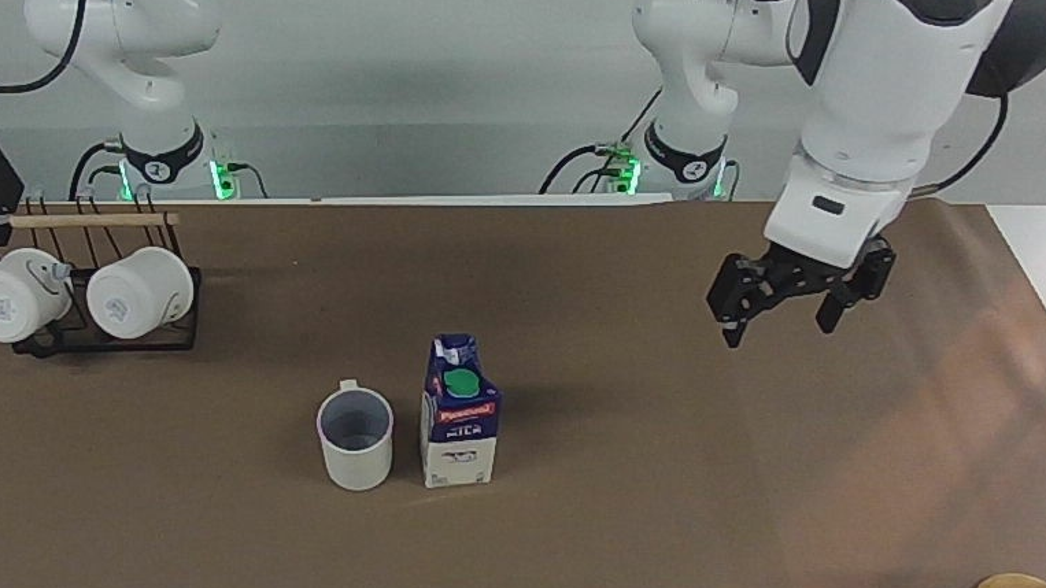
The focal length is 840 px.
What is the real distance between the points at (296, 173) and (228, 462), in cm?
116.1
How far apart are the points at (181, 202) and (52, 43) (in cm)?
30.2
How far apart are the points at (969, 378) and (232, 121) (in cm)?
148.4
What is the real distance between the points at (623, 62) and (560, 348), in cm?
95.1
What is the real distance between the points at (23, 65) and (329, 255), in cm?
100.8
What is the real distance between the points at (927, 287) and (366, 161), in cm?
122.2
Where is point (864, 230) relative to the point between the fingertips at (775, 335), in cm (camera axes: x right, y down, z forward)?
-1.7, -6.5, -19.3
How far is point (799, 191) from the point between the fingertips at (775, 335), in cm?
20.5
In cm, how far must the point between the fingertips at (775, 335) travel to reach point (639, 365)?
31.2
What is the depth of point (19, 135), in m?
1.852
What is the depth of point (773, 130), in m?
1.953
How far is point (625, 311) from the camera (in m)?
1.137
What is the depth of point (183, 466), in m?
0.987
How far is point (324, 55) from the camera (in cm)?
174.0
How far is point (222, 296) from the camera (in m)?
1.136
